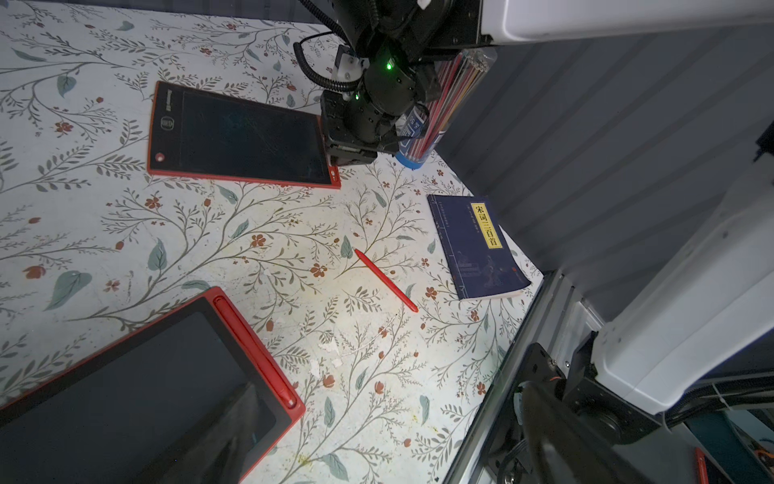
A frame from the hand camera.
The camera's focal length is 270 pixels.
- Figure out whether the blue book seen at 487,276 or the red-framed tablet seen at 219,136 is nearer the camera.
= red-framed tablet
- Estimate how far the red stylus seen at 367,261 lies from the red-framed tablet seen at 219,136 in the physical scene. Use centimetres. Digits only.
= 24.3
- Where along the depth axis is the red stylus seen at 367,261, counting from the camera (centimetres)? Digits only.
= 36.4
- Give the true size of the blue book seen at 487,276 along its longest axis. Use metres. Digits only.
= 0.184
